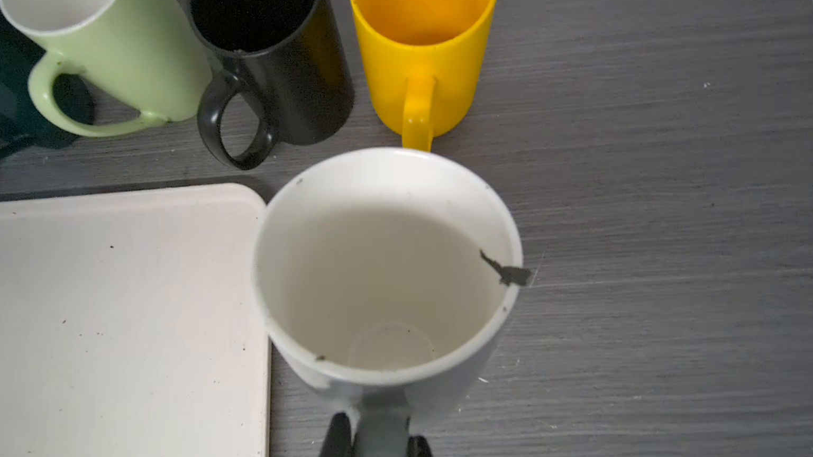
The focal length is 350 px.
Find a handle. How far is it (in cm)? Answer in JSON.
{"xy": [226, 84], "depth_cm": 21.1}
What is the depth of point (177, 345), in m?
0.258
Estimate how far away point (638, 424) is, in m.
0.229
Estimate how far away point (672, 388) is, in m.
0.232
